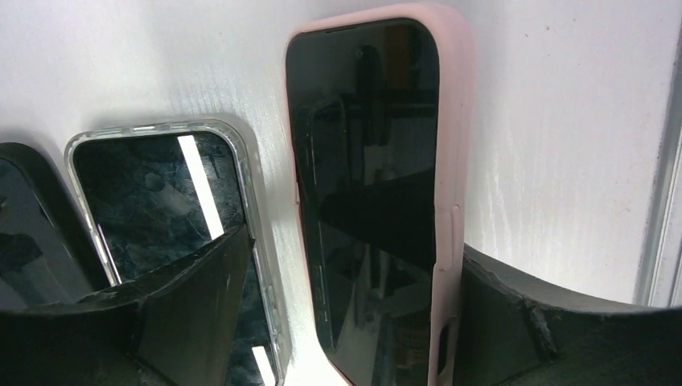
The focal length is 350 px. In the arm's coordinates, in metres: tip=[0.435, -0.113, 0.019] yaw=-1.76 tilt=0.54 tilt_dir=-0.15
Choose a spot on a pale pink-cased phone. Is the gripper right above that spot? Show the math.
Pale pink-cased phone: at (450, 108)
Spot straight below the gripper: (335, 233)
Gap right in the image ≈ 0.031 m
Gap up in the image ≈ 0.057 m
Image right, in the arm's axes = (cos(yaw), sin(yaw)) = (cos(-1.76), sin(-1.76)) = (-0.188, -0.982)
Image up, in the arm's axes = (-sin(yaw), cos(yaw)) = (0.982, -0.188)
Move = gap right · image right + gap up · image up = 0.031 · (-0.188, -0.982) + 0.057 · (0.982, -0.188) = (0.050, -0.041) m
New position = tip + move = (0.435, -0.113) + (0.050, -0.041) = (0.485, -0.154) m
Distance to move = √(0.050² + (-0.041)²) = 0.065 m
Lined up (within 0.02 m)? 0.065 ≥ 0.02, so no
